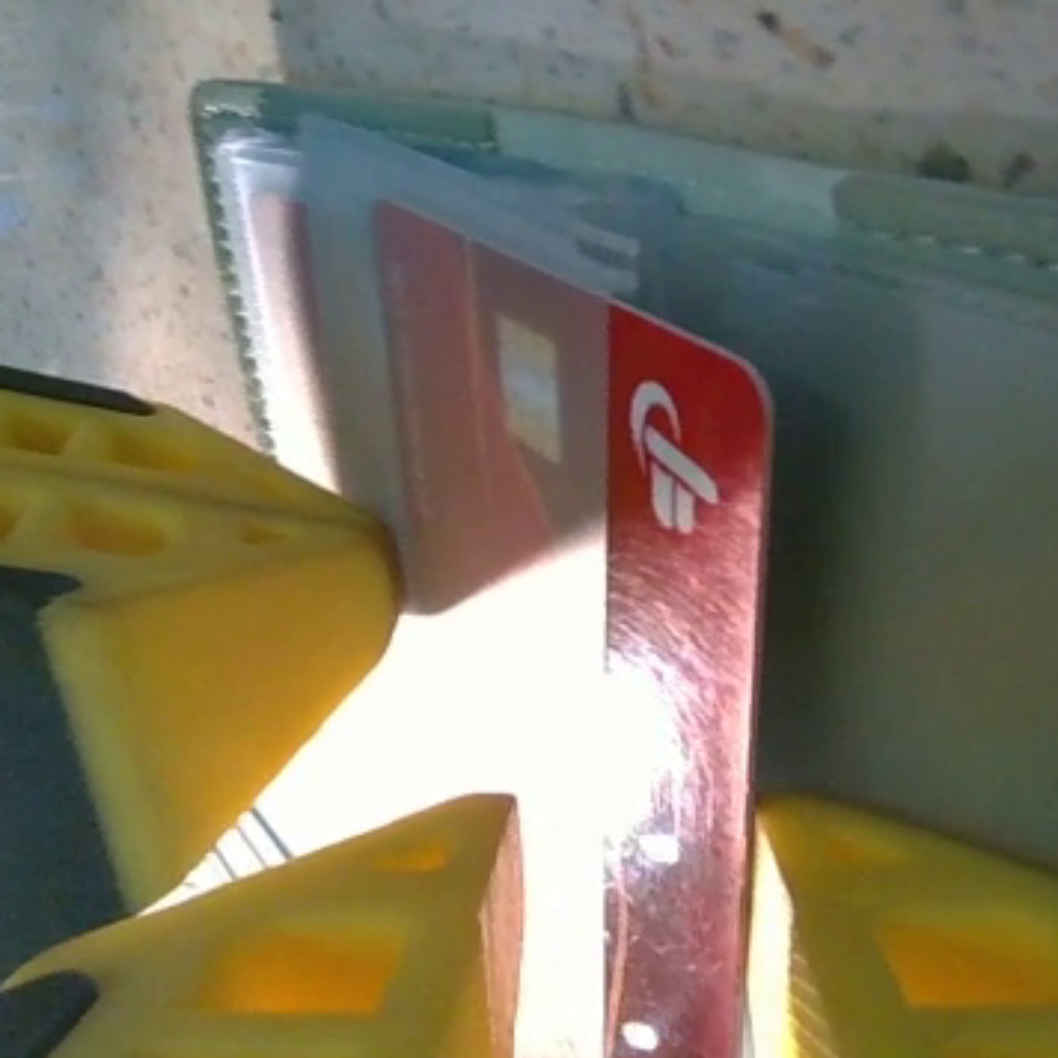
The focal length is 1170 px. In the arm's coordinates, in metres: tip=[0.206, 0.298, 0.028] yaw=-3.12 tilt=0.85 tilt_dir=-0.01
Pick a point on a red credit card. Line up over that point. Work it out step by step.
Red credit card: at (685, 676)
Spot straight below the gripper: (676, 820)
Gap right in the image ≈ 0.001 m
Gap up in the image ≈ 0.015 m
Image right, in the arm's axes = (cos(yaw), sin(yaw)) = (cos(-3.12), sin(-3.12)) = (-1.000, -0.022)
Image up, in the arm's axes = (-sin(yaw), cos(yaw)) = (0.022, -1.000)
Move = gap right · image right + gap up · image up = 0.001 · (-1.000, -0.022) + 0.015 · (0.022, -1.000) = (-0.001, -0.015) m
New position = tip + move = (0.206, 0.298) + (-0.001, -0.015) = (0.205, 0.283) m
Length of the move = √((-0.001)² + (-0.015)²) = 0.015 m
Lined up before the move (within 0.02 m)? 0.015 < 0.02, so yes
